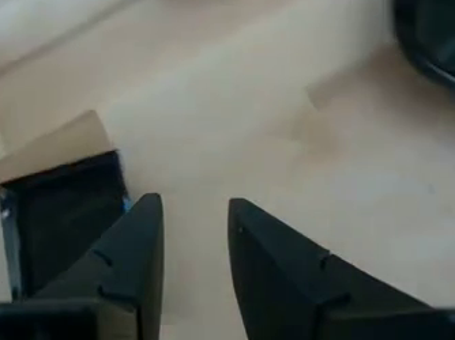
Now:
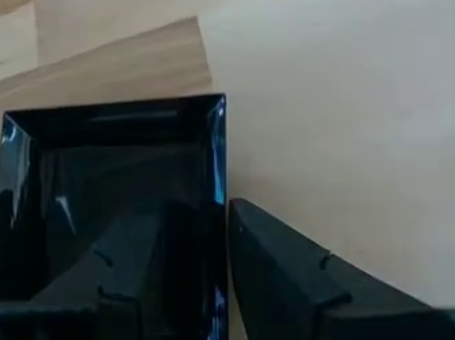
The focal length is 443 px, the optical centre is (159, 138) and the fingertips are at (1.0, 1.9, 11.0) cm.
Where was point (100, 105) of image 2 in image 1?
[52, 169]
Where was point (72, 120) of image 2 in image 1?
[37, 181]
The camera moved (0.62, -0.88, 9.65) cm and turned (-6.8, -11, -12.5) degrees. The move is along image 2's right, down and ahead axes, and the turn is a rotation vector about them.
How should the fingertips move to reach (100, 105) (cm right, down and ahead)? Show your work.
Match in image 1: (52, 169)
Lens distortion: small
With the camera's turn undone = (52, 169) rotated by (6.8, 11, 12.5) degrees = (140, 102)
Disparity in x = 140 - 100 = 40 px
Pixels from centre = 140 - 159 = -19 px
Depth = (focal length * move right - pixels from centre * move ahead) / disparity = (443 * 0.62 - (-19) * 9.65) / 40 = (274.66 - (-183.35)) / 40 = 458.01 / 40 = 11.5 cm
Right of the camera = (x - centre x) * depth / focal length = (100 - 159) * 11.5 / 443 = -1.5 cm
Down from the camera = (y - centre y) * depth / focal length = (105 - 138) * 11.5 / 443 = -0.9 cm
From the fingertips = (right, down, depth) - fingertips = (-1.5, -0.9, 11.5) - (1.0, 1.9, 11.0) = (-2.5, -2.8, 0.5) cm
Between the fingers? no
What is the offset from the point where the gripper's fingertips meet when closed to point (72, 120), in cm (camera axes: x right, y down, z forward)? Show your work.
Match in image 1: (37, 181)
Lens distortion: small
With the camera's turn undone = (37, 181) rotated by (6.8, 11, 12.5) degrees = (124, 111)
Disparity in x = 124 - 72 = 52 px
Pixels from centre = 124 - 159 = -35 px
Depth = (focal length * move right - pixels from centre * move ahead) / disparity = (443 * 0.62 - (-35) * 9.65) / 52 = (274.66 - (-337.75)) / 52 = 612.41 / 52 = 11.8 cm
Right of the camera = (x - centre x) * depth / focal length = (72 - 159) * 11.8 / 443 = -2.3 cm
Down from the camera = (y - centre y) * depth / focal length = (120 - 138) * 11.8 / 443 = -0.5 cm
From the fingertips = (right, down, depth) - fingertips = (-2.3, -0.5, 11.8) - (1.0, 1.9, 11.0) = (-3.3, -2.4, 0.8) cm
Between the fingers? no
